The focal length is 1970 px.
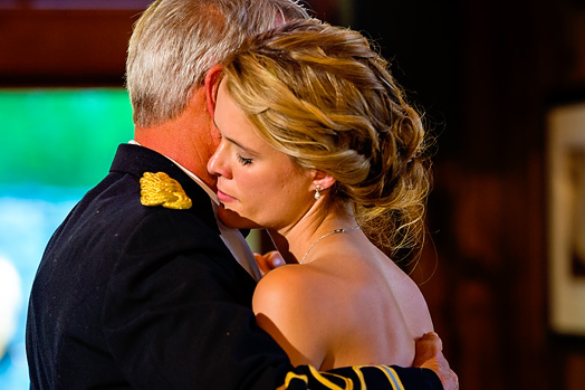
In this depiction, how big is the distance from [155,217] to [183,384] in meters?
0.34

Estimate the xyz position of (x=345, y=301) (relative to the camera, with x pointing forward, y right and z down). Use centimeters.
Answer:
(269, 7, 14)

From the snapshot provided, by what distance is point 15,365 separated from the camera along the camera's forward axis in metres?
9.54

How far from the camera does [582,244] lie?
8.57 m

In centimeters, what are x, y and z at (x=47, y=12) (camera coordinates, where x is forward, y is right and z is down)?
(937, -116, -86)

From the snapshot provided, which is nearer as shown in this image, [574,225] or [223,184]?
[223,184]

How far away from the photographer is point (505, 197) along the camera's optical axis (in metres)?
10.1

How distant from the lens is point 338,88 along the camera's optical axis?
2.72 m

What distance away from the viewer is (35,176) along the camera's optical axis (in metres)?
9.60

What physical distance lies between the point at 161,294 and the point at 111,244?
7.7 inches

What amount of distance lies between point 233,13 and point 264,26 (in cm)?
5

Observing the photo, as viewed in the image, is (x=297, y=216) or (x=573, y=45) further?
(x=573, y=45)

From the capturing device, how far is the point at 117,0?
372 inches

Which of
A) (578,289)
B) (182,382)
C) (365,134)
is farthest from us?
(578,289)

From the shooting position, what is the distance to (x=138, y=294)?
2.48 metres

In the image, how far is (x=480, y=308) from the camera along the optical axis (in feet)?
33.4

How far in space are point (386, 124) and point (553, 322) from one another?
21.1ft

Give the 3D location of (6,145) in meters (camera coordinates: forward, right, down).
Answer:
(9.52, -1.38, -0.24)

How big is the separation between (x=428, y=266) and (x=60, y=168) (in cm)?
187

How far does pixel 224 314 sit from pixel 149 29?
86 cm

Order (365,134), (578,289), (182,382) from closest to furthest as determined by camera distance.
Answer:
(182,382) → (365,134) → (578,289)

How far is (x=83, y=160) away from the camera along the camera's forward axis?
9.58 metres

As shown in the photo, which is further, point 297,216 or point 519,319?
point 519,319
